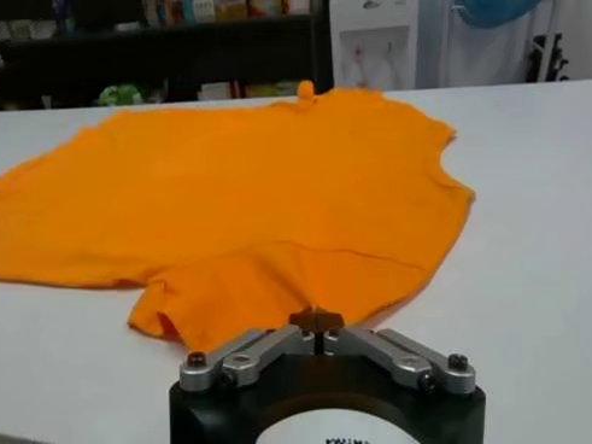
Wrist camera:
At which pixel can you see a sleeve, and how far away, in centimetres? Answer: <206, 296>, 25.5 cm
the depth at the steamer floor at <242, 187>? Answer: I don't see any steamer floor in this image.
